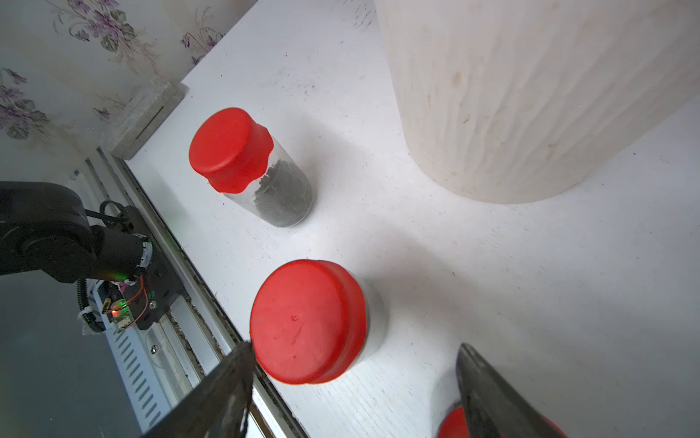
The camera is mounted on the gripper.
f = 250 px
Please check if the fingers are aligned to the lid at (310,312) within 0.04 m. Yes
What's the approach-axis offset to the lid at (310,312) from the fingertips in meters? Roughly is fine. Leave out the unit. 0.03
